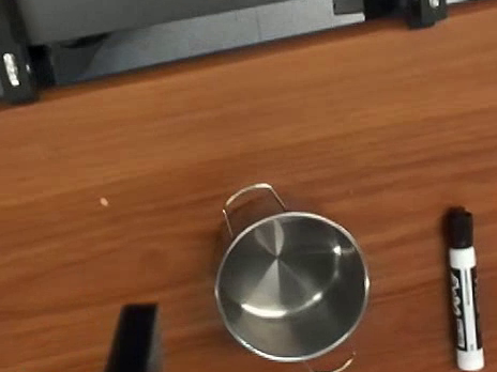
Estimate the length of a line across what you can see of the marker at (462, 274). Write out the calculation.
Physical size ~ 12.8 cm
Edge pixels: (457, 207), (470, 370)
Size in the image = sqrt((470 - 457)**2 + (370 - 207)**2) = 164 px
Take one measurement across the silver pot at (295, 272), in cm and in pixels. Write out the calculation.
Physical size ~ 10.0 cm
Edge pixels: (225, 248), (357, 323)
Size in the image = sqrt((357 - 225)**2 + (323 - 248)**2) = 152 px
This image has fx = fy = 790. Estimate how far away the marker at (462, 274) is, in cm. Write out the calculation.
Depth = focal length * physical size / size in the image = 790 * 12.8 / 164 = 61.7 cm
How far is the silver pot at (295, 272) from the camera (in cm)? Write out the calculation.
Depth = focal length * physical size / size in the image = 790 * 10.0 / 152 = 52.0 cm
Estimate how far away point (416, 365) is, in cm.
60.6
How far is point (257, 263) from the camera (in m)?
0.547
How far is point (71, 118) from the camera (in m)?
0.522
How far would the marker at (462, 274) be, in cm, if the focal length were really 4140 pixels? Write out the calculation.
Depth = focal length * physical size / size in the image = 4140 * 12.8 / 164 = 323.1 cm
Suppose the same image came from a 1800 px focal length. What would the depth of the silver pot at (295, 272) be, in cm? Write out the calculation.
Depth = focal length * physical size / size in the image = 1800 * 10.0 / 152 = 118.4 cm
